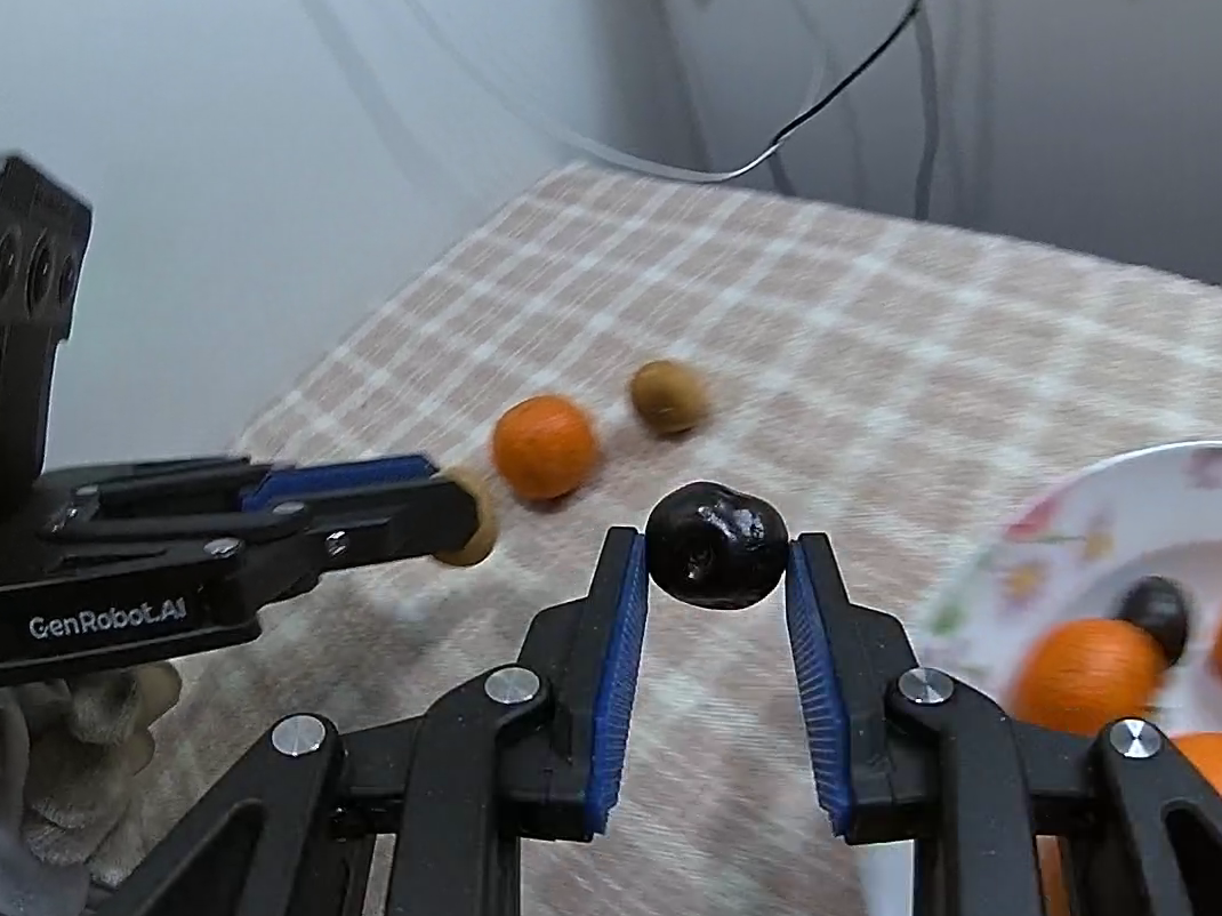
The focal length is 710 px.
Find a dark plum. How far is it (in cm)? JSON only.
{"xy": [718, 557], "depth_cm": 11.3}
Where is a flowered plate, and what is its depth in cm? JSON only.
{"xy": [1102, 520], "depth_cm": 16.3}
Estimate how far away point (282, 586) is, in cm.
11.9
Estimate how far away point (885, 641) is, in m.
0.091
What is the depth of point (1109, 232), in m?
0.412
